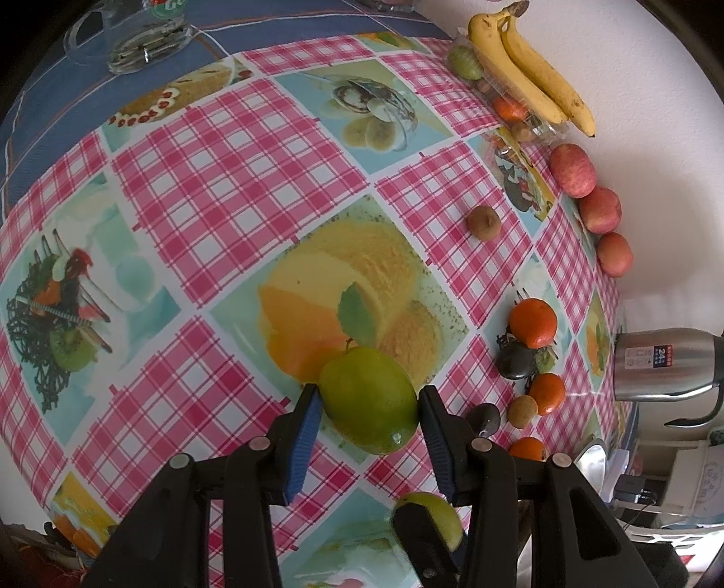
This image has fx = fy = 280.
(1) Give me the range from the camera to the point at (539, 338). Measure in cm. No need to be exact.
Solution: 18 cm.
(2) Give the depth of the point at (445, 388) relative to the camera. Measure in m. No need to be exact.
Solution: 0.17 m.
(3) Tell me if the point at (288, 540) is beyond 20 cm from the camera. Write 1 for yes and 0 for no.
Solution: 0
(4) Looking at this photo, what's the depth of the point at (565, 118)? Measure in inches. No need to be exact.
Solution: 9 in.
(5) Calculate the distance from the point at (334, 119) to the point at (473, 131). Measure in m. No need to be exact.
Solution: 0.15 m.
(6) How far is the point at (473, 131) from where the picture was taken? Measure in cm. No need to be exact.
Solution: 21 cm.
